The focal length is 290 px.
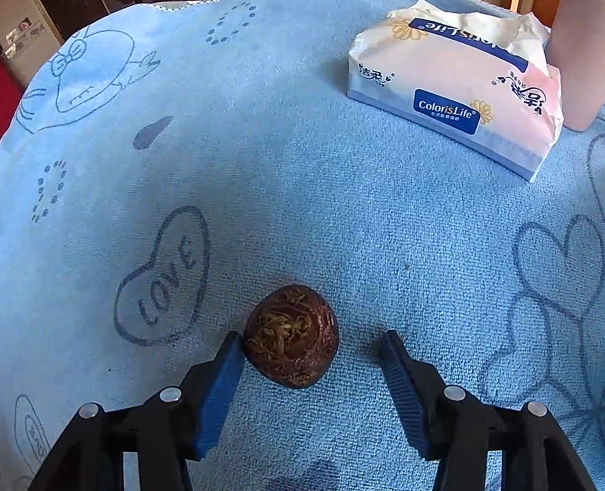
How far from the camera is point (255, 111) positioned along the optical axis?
0.595 feet

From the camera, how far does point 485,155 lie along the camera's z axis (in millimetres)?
139

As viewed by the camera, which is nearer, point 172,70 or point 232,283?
point 232,283

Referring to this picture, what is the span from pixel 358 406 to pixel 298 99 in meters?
0.18

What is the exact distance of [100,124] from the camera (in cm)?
22.0

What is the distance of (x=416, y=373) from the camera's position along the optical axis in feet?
0.27

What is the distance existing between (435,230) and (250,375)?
10.8 cm

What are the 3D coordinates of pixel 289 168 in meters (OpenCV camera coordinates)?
(-0.007, -0.042, 0.157)

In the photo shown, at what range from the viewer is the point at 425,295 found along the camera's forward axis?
120mm

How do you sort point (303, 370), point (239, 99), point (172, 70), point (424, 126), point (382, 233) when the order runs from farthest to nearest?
point (172, 70) > point (239, 99) > point (424, 126) > point (382, 233) > point (303, 370)

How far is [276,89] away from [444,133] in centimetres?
11.7

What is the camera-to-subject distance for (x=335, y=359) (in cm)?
11.7

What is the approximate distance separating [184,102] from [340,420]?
23.8cm

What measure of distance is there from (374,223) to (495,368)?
0.293ft

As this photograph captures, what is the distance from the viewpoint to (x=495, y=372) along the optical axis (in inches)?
3.95

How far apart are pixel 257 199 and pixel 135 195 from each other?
0.294ft

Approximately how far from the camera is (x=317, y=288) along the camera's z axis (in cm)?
13.1

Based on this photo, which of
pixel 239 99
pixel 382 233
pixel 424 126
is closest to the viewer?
pixel 382 233

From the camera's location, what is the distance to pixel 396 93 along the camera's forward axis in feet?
0.47

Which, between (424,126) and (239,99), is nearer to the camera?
(424,126)

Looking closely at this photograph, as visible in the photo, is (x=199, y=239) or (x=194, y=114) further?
(x=194, y=114)

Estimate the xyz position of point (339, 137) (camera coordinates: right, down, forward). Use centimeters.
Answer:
(2.1, -6.2, 16.0)

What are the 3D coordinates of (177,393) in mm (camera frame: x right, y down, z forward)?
(-38, 43, 74)
